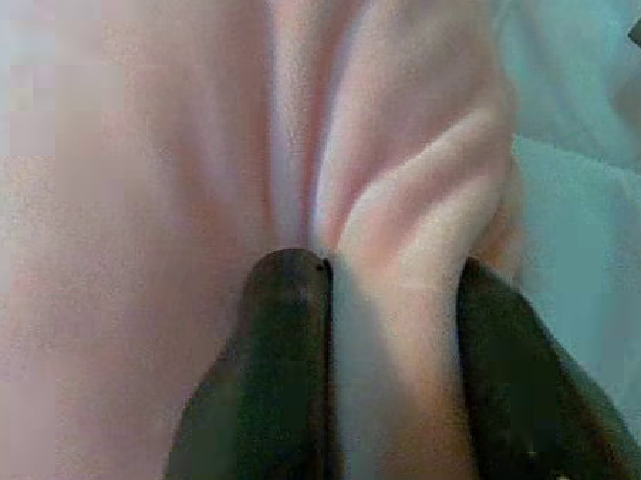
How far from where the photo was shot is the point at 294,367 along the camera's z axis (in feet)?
0.215

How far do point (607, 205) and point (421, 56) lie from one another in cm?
5.1

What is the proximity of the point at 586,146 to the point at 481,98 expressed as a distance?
35 millimetres

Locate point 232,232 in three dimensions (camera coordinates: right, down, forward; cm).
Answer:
(-1.4, -0.1, 9.5)

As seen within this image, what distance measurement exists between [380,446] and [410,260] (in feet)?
0.088

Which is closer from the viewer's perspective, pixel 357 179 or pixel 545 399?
pixel 545 399

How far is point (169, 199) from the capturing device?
0.309ft

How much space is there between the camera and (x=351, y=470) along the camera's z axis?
67 millimetres

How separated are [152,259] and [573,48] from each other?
0.351 ft

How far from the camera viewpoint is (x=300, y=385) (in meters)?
0.064

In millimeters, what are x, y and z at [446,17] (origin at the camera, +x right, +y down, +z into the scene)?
(24, -43, 110)

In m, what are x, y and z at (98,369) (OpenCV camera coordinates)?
(-0.031, 0.018, 0.082)

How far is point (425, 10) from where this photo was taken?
10.6 cm

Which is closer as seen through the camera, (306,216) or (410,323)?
(410,323)

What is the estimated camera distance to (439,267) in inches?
3.24

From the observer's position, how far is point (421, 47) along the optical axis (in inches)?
4.05

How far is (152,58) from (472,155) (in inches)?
2.25

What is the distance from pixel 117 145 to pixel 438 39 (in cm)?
6.1

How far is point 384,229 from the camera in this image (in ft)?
0.288

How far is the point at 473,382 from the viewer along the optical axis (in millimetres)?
68

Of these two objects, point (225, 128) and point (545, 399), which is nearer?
point (545, 399)
